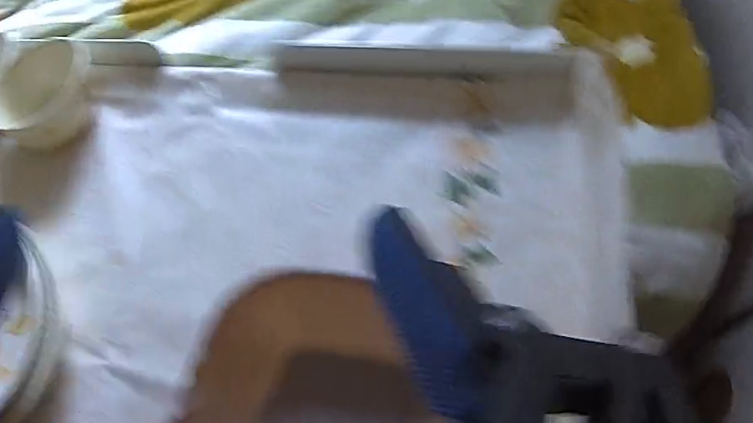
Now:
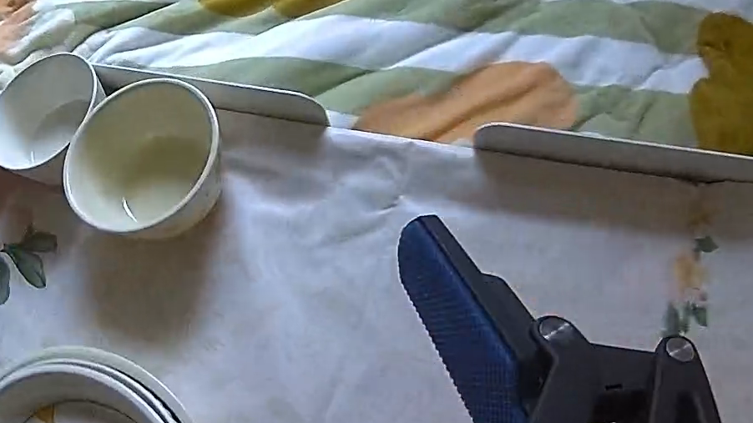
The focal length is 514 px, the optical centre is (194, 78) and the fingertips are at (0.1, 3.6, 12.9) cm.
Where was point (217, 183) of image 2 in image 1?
[86, 107]
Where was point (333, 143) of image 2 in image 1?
[168, 76]
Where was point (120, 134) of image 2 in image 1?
[28, 80]
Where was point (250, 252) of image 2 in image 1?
[107, 154]
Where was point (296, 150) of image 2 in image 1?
[143, 83]
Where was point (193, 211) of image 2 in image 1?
[64, 122]
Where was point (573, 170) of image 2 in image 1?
[360, 79]
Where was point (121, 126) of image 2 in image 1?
[28, 73]
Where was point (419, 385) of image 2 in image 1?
[223, 236]
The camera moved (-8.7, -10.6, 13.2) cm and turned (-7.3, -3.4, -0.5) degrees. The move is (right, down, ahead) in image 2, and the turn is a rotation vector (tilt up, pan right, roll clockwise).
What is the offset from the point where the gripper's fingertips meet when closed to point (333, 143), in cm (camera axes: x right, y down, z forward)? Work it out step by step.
In image 1: (168, 76)
Lens distortion: small
Without the rotation = (168, 76) rotated by (7.3, 3.4, 0.5) degrees = (199, 10)
Disparity in x = 199 - 333 = -134 px
Pixels from centre = 199 - 194 = 5 px
Depth = (focal length * move right - pixels from centre * move ahead) / disparity = (514 * (-8.7) - 5 * 13.2) / (-134) = (-4471.8 - 66) / (-134) = -4537.8 / (-134) = 33.9 cm
Right of the camera: about 9.5 cm
Down from the camera: about 4.4 cm
Offset = (right, down, depth) - fingertips = (9.5, 4.4, 33.9) - (0.1, 3.6, 12.9) = (9.4, 0.8, 21.0) cm
If I closed now, would that point be between the fingertips? no
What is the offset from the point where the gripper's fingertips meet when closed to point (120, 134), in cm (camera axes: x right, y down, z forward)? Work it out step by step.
In image 1: (28, 80)
Lens distortion: small
Without the rotation = (28, 80) rotated by (7.3, 3.4, 0.5) degrees = (60, 13)
Disparity in y = 13 - 134 = -121 px
Pixels from centre = 13 - 78 = -65 px
Depth = (focal length * move down - pixels from centre * move ahead) / disparity = (514 * (-10.6) - (-65) * 13.2) / (-121) = (-5448.4 - (-858)) / (-121) = -4590.4 / (-121) = 37.9 cm
Right of the camera = (x - centre x) * depth / focal length = (120 - 194) * 37.9 / 514 = -5.5 cm
Down from the camera = (y - centre y) * depth / focal length = (134 - 78) * 37.9 / 514 = 4.1 cm
Offset = (right, down, depth) - fingertips = (-5.5, 4.1, 37.9) - (0.1, 3.6, 12.9) = (-5.6, 0.5, 25.0) cm
If I closed now, would that point be between the fingertips? no
